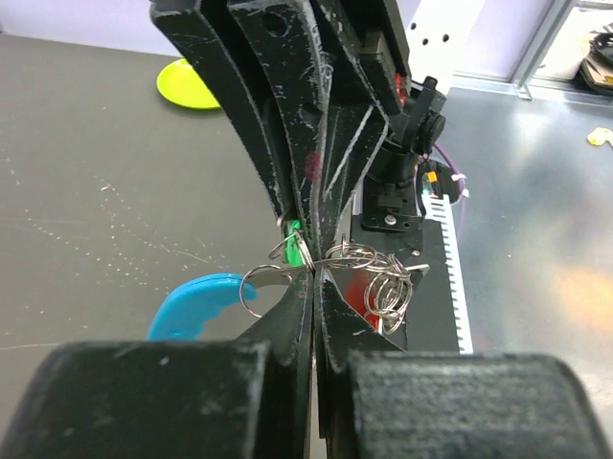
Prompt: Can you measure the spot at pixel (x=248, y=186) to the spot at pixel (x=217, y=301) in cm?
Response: 33.8 cm.

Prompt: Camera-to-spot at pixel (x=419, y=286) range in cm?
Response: 41.2 cm.

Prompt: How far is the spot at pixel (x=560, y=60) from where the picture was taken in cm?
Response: 69.3 cm.

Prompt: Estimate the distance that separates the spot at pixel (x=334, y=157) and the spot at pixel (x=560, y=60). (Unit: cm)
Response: 75.9 cm.

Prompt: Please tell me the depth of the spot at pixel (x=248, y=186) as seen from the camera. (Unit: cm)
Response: 48.8 cm.

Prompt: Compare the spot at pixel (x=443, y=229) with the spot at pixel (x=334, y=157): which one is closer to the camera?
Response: The spot at pixel (x=334, y=157).

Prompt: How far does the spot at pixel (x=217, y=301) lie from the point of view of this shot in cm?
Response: 16.5 cm.

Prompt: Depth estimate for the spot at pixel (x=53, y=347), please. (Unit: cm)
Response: 34.6 cm.

